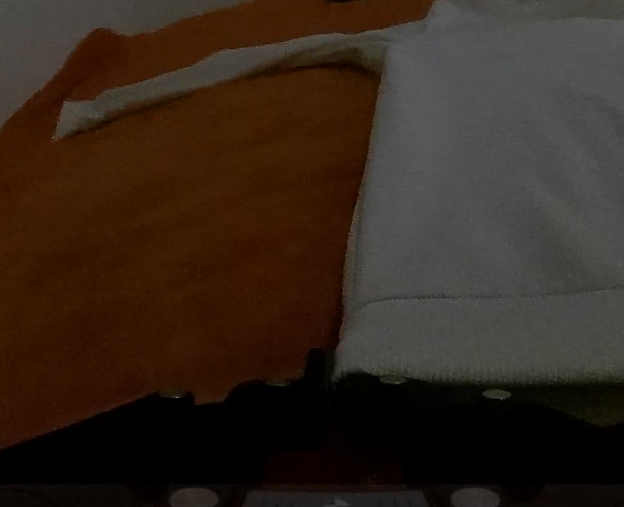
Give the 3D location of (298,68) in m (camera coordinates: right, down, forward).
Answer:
(-0.017, -0.205, 0.509)

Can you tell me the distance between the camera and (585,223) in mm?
201

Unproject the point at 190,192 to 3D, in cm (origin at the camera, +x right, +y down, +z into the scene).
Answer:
(-9.0, -4.5, 34.4)

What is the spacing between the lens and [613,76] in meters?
0.31

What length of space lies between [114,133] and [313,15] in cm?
48.3

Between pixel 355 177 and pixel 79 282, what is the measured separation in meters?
0.19

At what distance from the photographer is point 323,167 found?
1.054 ft

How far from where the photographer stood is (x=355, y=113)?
382 millimetres

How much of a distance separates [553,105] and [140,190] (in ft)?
1.04

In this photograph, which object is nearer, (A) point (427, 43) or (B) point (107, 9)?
(A) point (427, 43)

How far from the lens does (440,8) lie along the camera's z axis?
0.57m

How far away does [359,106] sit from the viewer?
1.280ft

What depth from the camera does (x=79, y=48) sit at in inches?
39.92

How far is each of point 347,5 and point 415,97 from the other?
2.044ft

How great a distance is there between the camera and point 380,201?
9.06 inches

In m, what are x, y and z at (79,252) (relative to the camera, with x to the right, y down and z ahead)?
(-0.168, 0.000, 0.319)

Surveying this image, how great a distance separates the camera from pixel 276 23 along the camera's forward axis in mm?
810

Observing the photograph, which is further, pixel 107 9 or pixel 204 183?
pixel 107 9

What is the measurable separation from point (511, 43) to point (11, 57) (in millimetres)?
943

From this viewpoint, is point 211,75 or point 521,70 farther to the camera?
point 211,75

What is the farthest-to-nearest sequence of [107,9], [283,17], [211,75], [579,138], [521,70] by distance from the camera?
[107,9] > [283,17] > [211,75] > [521,70] > [579,138]

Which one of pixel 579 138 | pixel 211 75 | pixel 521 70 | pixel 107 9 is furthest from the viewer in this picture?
pixel 107 9

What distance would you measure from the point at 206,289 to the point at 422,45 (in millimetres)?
329
